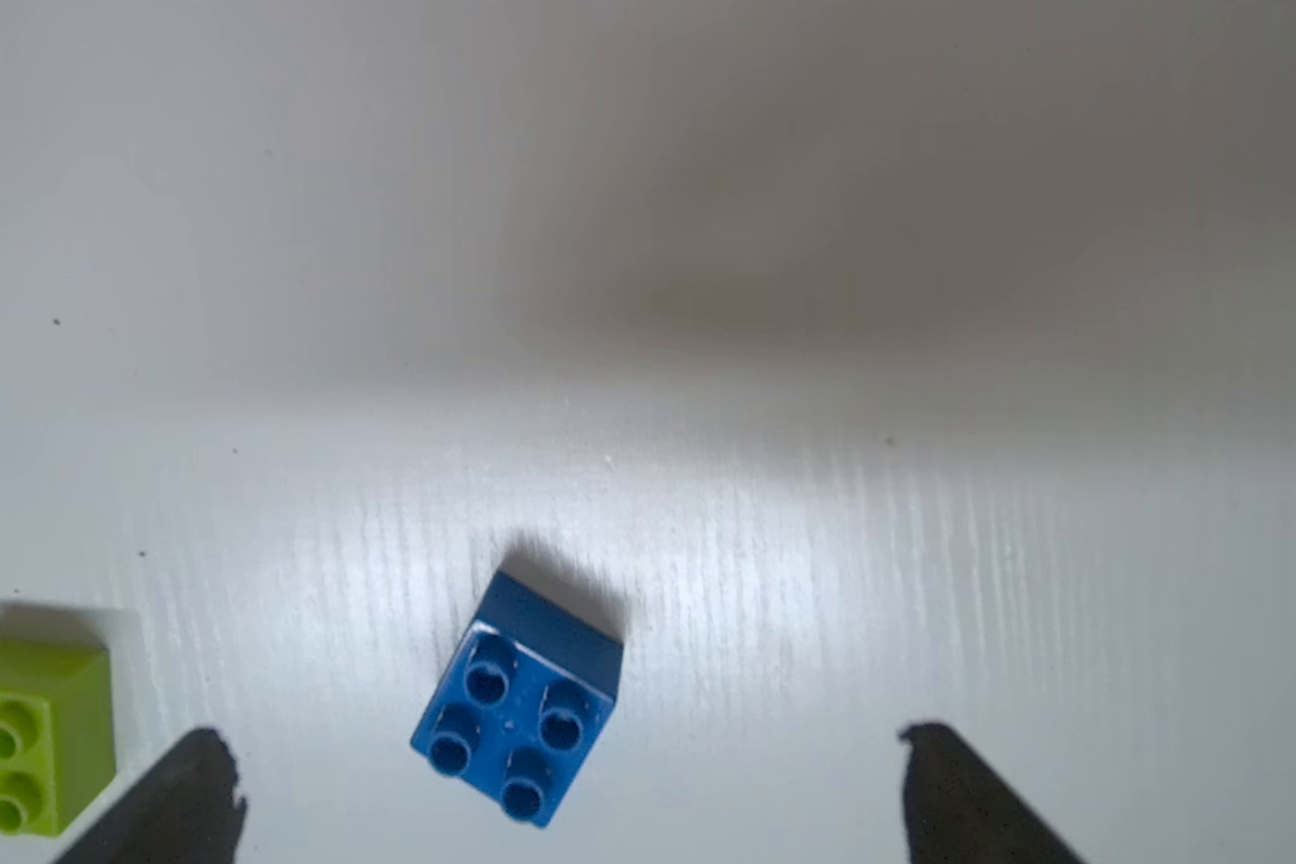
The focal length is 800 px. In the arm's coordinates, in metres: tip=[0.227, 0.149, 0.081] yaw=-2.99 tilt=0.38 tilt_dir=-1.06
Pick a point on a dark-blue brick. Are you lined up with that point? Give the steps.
Dark-blue brick: pixel (515, 696)
Where the gripper would land: (606, 540)
Error right in the image ≈ -0.016 m
Error up in the image ≈ -0.024 m
Image right, in the arm's axes = (cos(yaw), sin(yaw)) = (cos(-2.99), sin(-2.99)) = (-0.989, -0.151)
Image up, in the arm's axes = (-sin(yaw), cos(yaw)) = (0.151, -0.989)
Move = error right × image right + error up × image up = -0.016 × (-0.989, -0.151) + (-0.024) × (0.151, -0.989) = (0.012, 0.026) m
Target = tip + move = (0.227, 0.149) + (0.012, 0.026) = (0.239, 0.175) m
Length of the move = √(0.012² + 0.026²) = 0.029 m
Lined up (within 0.02 m)? 0.029 ≥ 0.02, so no
